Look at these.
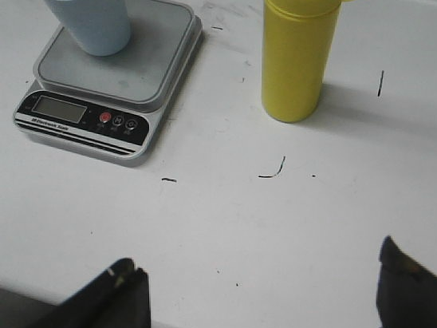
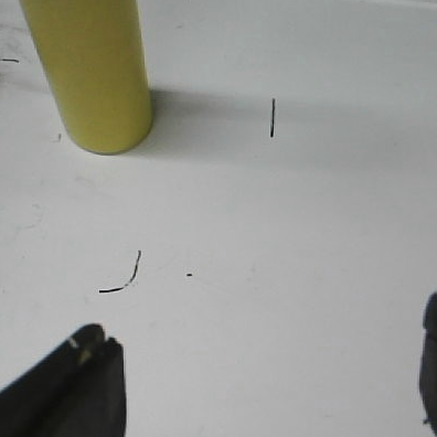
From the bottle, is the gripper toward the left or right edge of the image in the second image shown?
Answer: Right
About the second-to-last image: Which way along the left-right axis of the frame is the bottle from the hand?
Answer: Right
